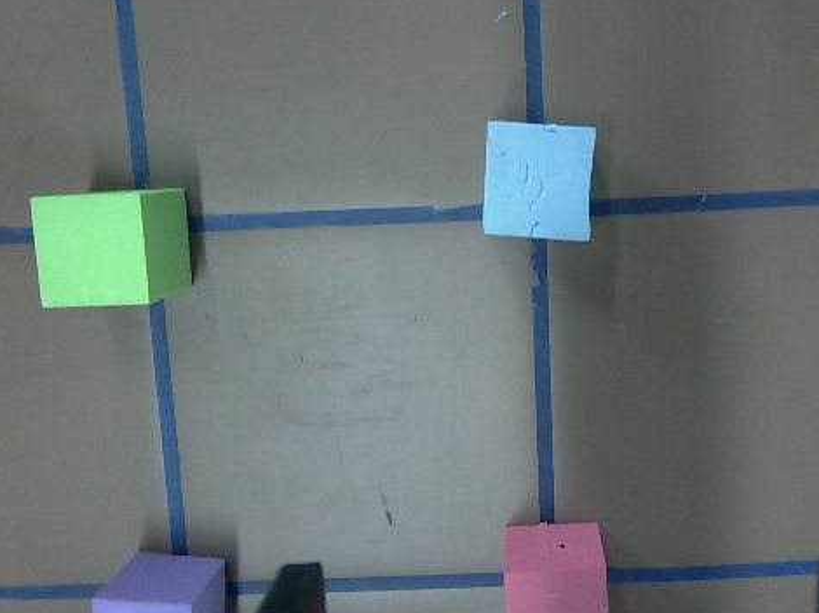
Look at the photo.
> Compute the distance along the gripper's forward axis from the finger tips to the block at (112, 248). Answer in a sentence.
Ignoring sideways offset, the block at (112, 248) is ahead of the fingertips along the gripper's pointing direction by 29.4 cm.
> does the tool need to go right to center on the block at (112, 248)
Return a boolean.
false
> Up or down in the image to point at the block at (112, 248)? Answer in a sentence.
In the camera picture, the jaws need to travel toward the block at (112, 248) by going up.
